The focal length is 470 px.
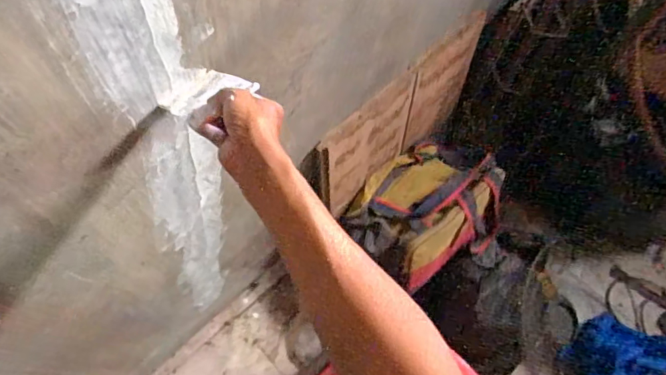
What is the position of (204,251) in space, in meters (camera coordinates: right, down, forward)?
(-0.257, 0.125, 0.905)

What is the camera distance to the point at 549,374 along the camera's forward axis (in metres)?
1.28

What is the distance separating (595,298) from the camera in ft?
4.46

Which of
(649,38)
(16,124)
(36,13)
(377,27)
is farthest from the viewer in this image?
(649,38)

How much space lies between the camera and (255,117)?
0.40 m

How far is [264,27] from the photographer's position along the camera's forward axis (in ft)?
1.84

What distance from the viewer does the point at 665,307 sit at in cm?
139.3

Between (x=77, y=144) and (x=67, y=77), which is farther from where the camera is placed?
(x=77, y=144)

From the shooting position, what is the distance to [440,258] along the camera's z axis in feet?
3.87

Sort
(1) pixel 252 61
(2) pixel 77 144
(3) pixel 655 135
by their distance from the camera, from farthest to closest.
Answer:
(3) pixel 655 135 > (1) pixel 252 61 > (2) pixel 77 144

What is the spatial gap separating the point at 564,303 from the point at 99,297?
44.47 inches

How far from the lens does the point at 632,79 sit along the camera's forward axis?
1117 mm

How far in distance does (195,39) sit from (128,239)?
0.34 metres

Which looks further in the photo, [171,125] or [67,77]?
[171,125]

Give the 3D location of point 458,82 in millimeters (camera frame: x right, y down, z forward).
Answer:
(319, -281, 1300)

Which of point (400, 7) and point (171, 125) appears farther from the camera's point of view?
point (400, 7)

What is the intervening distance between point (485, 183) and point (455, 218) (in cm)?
12.1

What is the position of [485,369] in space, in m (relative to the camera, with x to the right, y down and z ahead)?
(0.361, 0.446, 1.258)

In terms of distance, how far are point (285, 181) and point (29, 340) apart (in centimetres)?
54.8

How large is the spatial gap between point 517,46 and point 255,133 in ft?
3.51

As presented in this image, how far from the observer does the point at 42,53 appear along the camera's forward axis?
35.4 cm

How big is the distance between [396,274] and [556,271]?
484 mm

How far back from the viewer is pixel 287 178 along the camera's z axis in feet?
1.27
